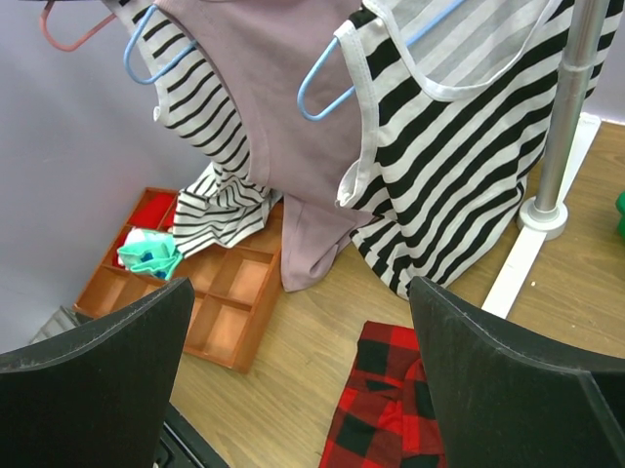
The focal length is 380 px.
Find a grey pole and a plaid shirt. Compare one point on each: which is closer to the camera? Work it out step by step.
Grey pole: at (576, 65), depth ≈ 32.0 cm
Plaid shirt: at (385, 428), depth ≈ 43.6 cm
Depths: 32.0 < 43.6
Answer: grey pole
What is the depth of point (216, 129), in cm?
48.7
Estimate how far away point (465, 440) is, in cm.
9.4
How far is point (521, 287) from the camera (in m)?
0.490
